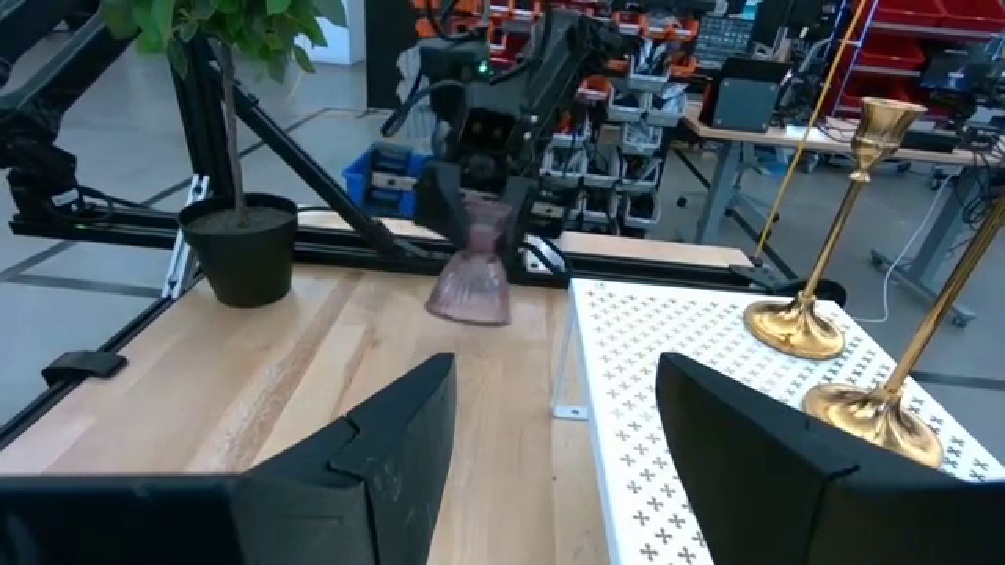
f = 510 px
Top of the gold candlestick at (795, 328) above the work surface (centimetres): 29.3
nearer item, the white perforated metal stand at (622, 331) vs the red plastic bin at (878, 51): white perforated metal stand
